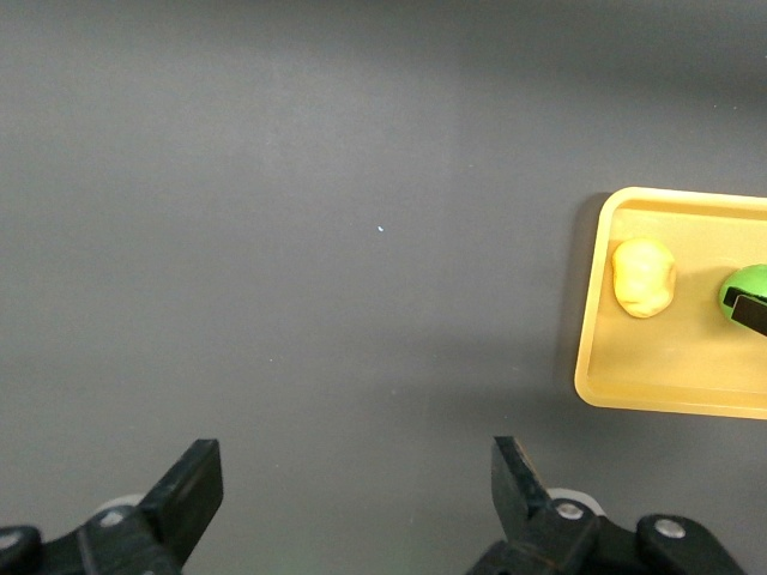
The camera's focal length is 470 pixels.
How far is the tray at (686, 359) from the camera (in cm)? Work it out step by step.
True size ≈ 26.4 cm
Opposite edges: (669, 411), (686, 192)
Apparent size = sqrt((686 - 669)^2 + (411 - 192)^2) = 220 px
Distance from the camera = focal length * true size / apparent size = 470 * 26.4 / 220 = 56.4 cm
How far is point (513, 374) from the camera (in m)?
0.589
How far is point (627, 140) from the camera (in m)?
0.541
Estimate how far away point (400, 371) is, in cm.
59.0
